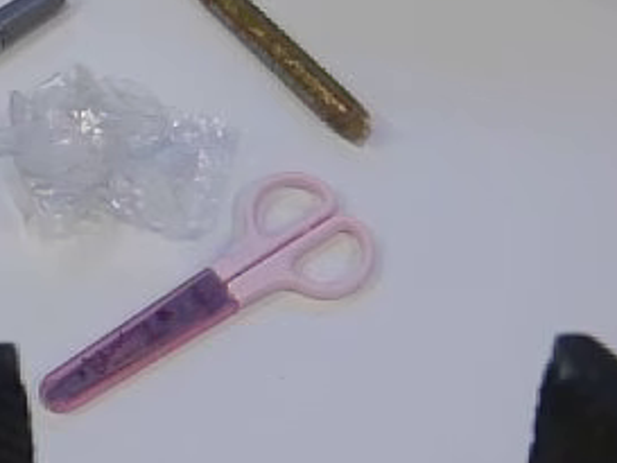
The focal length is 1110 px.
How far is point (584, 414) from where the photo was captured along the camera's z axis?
10.4cm

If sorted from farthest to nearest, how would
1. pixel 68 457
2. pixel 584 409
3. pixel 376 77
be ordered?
pixel 376 77 > pixel 68 457 > pixel 584 409

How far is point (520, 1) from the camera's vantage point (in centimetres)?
46.5

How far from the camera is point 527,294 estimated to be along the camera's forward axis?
38.9cm

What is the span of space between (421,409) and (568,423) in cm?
25.9

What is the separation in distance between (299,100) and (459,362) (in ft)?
0.403

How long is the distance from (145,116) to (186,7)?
0.060 meters

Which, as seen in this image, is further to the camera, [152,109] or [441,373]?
[152,109]

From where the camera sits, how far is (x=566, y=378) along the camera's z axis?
0.356ft

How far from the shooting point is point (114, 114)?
0.422 m

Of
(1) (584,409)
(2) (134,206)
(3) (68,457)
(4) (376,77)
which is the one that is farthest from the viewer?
(4) (376,77)

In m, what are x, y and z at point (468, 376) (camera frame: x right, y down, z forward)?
(0.053, 0.047, 0.372)

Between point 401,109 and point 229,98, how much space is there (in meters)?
0.067

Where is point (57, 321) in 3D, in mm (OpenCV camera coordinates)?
(-84, 30, 375)

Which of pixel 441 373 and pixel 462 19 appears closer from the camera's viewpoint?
pixel 441 373

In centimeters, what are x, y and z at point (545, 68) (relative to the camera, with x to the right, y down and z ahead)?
(9.6, -6.6, 44.6)

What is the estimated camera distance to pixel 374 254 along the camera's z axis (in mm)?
391

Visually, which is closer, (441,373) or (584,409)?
(584,409)

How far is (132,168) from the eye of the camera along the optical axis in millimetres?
409

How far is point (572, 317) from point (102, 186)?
17.3 cm

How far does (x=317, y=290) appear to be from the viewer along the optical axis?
38.0cm

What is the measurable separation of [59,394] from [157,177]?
0.091 metres

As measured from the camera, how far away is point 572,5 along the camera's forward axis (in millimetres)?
465
